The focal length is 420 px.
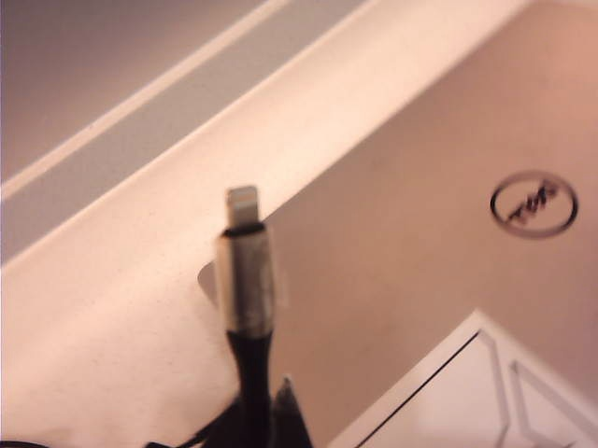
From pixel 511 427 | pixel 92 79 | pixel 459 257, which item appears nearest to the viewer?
pixel 511 427

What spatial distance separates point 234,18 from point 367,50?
122 millimetres

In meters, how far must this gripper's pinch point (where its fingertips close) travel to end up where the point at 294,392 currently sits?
0.114

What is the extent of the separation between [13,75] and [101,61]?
6.1 cm

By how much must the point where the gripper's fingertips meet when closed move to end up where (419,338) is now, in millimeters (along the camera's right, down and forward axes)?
(62, 15, 104)

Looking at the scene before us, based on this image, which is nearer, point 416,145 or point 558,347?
point 558,347

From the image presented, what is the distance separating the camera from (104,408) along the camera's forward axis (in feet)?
0.816

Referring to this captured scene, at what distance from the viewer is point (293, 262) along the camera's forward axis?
246 millimetres

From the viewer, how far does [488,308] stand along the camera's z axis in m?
0.197

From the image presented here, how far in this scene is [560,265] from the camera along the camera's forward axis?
19.9cm

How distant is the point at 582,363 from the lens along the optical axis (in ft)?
0.569

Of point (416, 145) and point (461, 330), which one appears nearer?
point (461, 330)

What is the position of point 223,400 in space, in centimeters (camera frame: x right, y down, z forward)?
(-4.5, 9.5, 23.0)

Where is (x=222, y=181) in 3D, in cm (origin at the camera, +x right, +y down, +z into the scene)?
(-6.8, -3.5, 34.2)

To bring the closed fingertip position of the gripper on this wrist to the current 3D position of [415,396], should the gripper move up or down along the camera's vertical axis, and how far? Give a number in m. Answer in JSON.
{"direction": "down", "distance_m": 0.036}

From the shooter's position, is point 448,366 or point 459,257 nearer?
point 448,366

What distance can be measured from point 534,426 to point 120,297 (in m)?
0.259

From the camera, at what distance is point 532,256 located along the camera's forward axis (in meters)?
0.206

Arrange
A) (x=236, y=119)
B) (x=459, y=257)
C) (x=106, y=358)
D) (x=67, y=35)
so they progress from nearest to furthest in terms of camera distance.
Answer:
(x=459, y=257) < (x=106, y=358) < (x=67, y=35) < (x=236, y=119)

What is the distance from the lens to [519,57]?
28.9 centimetres

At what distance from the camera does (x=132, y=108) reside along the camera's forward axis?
0.355m

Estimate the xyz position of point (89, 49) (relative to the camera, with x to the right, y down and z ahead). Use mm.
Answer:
(-166, -134, 324)

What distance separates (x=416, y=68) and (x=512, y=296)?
0.223 meters

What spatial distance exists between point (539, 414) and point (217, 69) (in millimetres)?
344

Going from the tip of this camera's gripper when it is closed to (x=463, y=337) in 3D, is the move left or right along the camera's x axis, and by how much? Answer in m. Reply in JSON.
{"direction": "right", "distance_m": 0.080}

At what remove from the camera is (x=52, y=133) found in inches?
13.47

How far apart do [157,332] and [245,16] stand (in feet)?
0.921
